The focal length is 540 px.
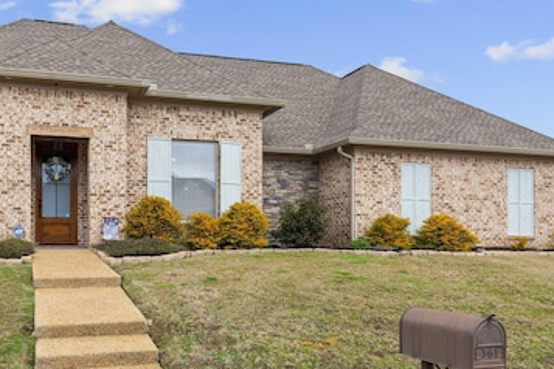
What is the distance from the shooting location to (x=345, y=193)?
50.0 feet

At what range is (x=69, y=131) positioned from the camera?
11826 millimetres

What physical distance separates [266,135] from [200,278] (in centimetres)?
769

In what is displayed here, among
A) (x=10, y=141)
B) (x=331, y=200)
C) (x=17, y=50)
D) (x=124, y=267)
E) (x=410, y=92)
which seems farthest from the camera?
(x=410, y=92)

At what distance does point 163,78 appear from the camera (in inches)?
530

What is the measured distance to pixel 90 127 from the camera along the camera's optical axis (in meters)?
12.0

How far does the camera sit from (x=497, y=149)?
1659 cm

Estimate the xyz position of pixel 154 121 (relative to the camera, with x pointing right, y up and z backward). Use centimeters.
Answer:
(-305, 156, -1321)

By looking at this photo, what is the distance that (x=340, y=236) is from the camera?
15336mm

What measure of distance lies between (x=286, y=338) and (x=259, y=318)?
2.19 feet

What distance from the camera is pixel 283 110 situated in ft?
57.5

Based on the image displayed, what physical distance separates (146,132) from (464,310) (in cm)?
835

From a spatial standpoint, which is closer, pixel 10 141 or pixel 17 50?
pixel 10 141

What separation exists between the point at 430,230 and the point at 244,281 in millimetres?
8008

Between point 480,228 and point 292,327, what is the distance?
11380 millimetres

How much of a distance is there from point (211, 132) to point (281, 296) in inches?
263

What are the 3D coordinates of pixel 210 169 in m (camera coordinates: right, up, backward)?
(-1.72, 0.37, -13.65)

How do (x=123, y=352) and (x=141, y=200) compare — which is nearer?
(x=123, y=352)

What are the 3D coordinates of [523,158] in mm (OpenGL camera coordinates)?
(7212, 678, -17452)

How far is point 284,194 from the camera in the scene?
15.7 metres

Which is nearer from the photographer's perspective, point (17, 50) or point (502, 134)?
point (17, 50)

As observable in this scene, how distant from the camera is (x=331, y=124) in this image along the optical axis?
662 inches

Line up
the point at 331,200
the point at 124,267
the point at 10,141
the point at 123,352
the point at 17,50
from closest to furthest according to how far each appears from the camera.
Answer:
1. the point at 123,352
2. the point at 124,267
3. the point at 10,141
4. the point at 17,50
5. the point at 331,200
